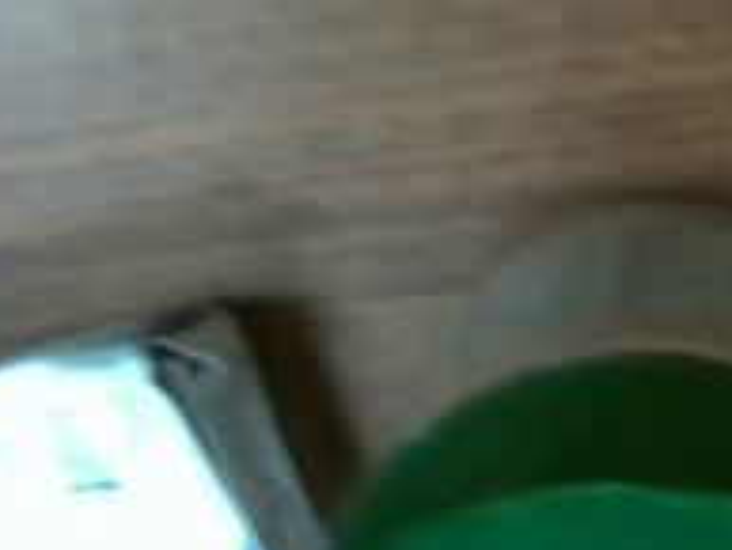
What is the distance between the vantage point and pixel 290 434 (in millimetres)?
194

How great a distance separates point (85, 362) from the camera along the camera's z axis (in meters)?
0.17

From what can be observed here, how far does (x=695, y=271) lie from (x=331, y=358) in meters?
0.06

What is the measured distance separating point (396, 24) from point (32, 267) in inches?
2.72

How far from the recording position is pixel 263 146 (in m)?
0.18

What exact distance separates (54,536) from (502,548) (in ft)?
0.34

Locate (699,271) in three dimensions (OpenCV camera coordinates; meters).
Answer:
(0.040, 0.000, 0.143)

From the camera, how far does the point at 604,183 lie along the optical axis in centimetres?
16.9

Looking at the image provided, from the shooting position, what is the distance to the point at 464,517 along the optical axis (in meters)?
0.10

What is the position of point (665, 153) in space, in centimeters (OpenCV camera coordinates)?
(4.1, -1.7, 16.5)

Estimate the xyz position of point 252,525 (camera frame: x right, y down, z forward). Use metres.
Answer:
(-0.015, 0.035, 0.179)

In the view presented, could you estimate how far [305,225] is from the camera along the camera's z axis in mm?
183

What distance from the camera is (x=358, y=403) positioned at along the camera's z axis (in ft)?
0.62

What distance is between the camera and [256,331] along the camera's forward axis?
190mm

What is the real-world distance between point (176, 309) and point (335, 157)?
3.5 cm

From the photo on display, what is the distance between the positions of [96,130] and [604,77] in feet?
0.25

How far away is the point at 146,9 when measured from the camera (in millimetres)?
180
